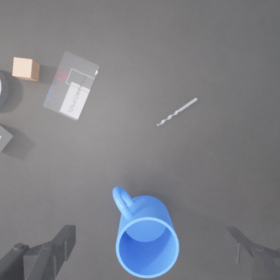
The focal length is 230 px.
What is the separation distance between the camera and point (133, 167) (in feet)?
1.100

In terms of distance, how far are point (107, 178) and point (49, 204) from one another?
0.317 ft

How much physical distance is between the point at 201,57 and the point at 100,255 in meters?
0.331

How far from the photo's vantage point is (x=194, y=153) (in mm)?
335

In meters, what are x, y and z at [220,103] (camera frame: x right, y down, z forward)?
(0.117, -0.054, 0.331)

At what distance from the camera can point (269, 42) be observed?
32.6cm

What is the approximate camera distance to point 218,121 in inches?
13.10

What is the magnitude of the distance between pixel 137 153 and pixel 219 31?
8.33 inches

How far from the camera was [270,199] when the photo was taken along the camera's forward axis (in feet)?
1.121

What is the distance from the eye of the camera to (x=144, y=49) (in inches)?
12.77

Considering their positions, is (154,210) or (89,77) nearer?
(154,210)

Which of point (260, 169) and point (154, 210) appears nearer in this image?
point (154, 210)

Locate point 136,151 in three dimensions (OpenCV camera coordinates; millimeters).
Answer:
(-5, 17, 334)

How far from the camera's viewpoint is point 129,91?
328 mm

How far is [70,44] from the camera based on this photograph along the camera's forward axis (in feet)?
1.057

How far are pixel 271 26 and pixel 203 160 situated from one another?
21.5 cm

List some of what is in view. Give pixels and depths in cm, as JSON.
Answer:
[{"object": "card", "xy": [71, 85], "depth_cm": 32.5}, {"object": "mug", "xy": [144, 237], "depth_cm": 33.8}]
